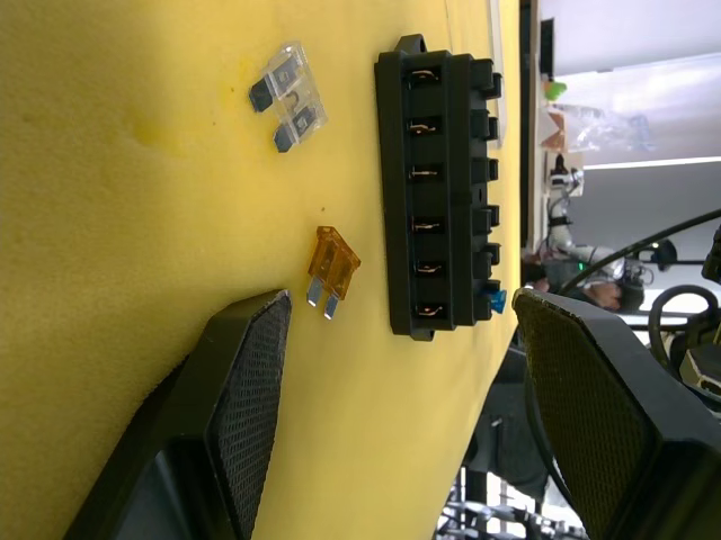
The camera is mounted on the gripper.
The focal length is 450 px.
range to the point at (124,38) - 6.5 cm
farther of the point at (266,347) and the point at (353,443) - the point at (353,443)
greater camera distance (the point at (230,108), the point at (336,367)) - the point at (336,367)
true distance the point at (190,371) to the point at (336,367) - 6.0 cm
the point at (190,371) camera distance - 6.1 cm
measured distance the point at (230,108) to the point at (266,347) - 4.6 cm
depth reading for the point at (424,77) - 14.2 cm
